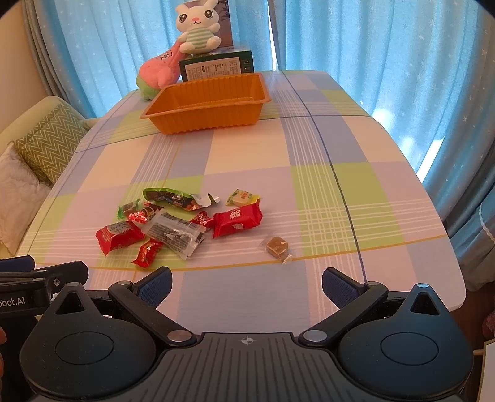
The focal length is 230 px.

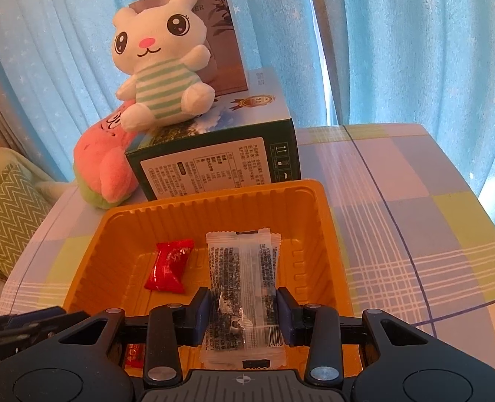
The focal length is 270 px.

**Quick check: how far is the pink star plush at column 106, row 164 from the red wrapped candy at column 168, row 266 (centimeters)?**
20.6

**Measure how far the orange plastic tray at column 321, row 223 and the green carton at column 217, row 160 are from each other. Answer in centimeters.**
14.2

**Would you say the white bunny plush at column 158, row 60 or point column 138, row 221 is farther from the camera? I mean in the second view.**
point column 138, row 221

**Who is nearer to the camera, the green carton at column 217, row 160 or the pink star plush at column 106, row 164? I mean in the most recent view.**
green carton

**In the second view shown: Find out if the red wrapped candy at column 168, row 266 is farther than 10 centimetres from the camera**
Yes

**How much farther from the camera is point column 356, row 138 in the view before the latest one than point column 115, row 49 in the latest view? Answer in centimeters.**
14.2

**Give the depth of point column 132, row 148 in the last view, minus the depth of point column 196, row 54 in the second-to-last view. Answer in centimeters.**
-22.0

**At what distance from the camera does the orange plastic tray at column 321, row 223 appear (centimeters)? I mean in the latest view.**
24.1

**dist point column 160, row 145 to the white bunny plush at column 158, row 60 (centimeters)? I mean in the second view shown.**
10.1

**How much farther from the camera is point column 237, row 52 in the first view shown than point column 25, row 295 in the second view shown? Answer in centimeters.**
17.9

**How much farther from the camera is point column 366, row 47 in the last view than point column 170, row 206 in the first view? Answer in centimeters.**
13.2

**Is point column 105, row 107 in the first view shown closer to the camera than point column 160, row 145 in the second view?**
No

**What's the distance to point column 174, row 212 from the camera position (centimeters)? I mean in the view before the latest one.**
33.9

